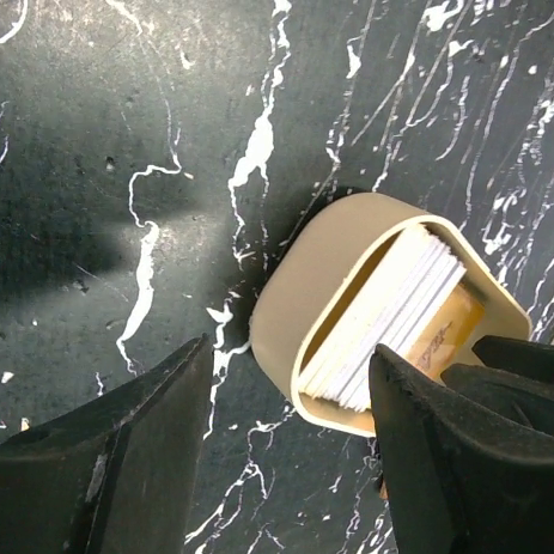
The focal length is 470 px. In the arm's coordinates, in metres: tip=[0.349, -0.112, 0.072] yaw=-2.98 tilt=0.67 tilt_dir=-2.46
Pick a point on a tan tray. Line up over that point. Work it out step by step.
Tan tray: pixel (335, 244)
Spot straight below the gripper: (209, 274)
Error right in the picture ≈ 0.039 m
Error up in the picture ≈ 0.016 m
Picture right, in the arm's axes = (cos(yaw), sin(yaw)) = (cos(-2.98), sin(-2.98)) = (-0.987, -0.161)
Picture up, in the arm's axes = (-sin(yaw), cos(yaw)) = (0.161, -0.987)
Move = error right × picture right + error up × picture up = 0.039 × (-0.987, -0.161) + 0.016 × (0.161, -0.987) = (-0.036, -0.022) m
Goal = tip + move = (0.349, -0.112) + (-0.036, -0.022) = (0.313, -0.134) m
Length of the move = √((-0.036)² + (-0.022)²) = 0.042 m
Already lined up (within 0.02 m)? 0.042 ≥ 0.02, so no
